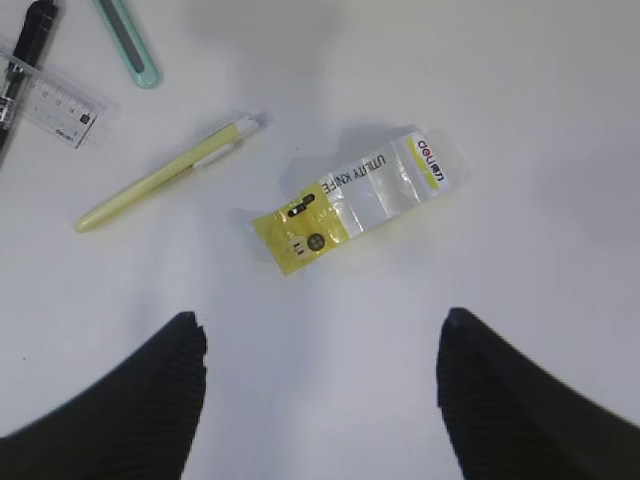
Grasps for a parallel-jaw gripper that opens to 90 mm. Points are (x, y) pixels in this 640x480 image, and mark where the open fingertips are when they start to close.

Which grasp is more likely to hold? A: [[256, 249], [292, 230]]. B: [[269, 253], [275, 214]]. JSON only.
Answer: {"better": "A", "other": "finger_hits_object"}

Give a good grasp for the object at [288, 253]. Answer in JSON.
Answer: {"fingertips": [[256, 259], [302, 229]]}

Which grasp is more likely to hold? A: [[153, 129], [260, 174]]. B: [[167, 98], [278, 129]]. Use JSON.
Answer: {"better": "A", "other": "slips"}

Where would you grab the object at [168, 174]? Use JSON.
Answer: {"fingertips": [[156, 153], [182, 195]]}

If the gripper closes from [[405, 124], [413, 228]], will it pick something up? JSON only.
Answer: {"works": true}

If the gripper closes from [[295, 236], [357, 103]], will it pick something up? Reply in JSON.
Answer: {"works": false, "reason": "slips"}

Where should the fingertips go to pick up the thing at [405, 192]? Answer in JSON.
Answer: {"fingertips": [[347, 148], [393, 239]]}

